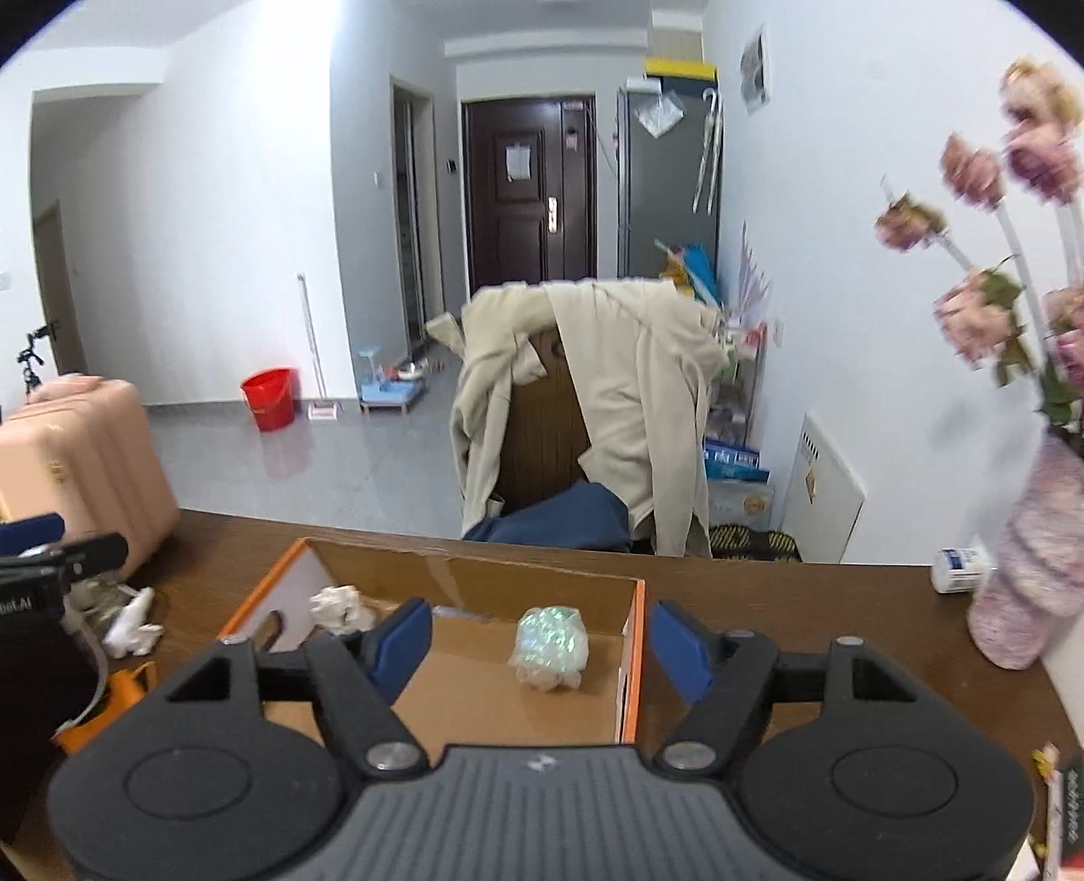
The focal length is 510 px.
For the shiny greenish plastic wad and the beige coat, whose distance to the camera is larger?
the beige coat
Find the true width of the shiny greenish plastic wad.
5.8 cm
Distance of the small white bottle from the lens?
41.5 cm
